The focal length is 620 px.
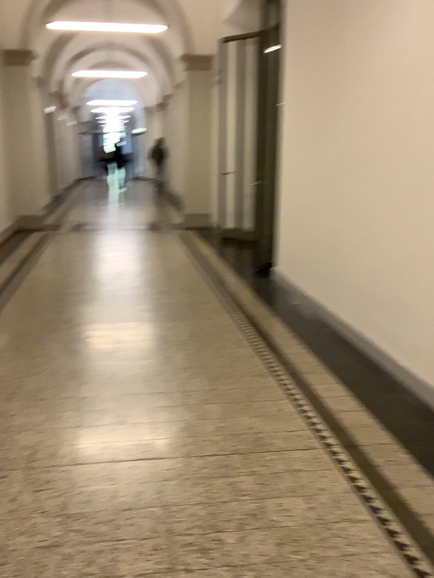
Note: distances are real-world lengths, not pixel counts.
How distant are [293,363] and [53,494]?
2026 mm

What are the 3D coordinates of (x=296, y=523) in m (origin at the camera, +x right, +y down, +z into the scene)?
(0.31, 0.92, 2.40)

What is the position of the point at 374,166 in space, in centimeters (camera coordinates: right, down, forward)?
(109, -84, 429)

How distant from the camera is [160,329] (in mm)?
4908

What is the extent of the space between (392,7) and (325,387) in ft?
7.99

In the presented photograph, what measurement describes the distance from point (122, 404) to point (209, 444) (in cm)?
69

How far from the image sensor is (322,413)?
3.42 m

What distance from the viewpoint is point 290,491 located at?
2628 millimetres

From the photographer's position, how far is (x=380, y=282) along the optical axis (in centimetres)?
425

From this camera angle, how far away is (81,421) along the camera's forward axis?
10.8 feet

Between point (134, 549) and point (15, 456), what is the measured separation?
3.07 ft

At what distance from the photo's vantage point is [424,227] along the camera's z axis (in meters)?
3.63

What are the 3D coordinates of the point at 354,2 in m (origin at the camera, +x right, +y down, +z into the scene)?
(1.01, -2.11, 4.58)

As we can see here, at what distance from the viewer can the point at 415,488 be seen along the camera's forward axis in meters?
2.66

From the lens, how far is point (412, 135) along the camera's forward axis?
3731mm

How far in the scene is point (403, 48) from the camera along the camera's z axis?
12.5 ft

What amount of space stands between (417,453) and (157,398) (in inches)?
57.8
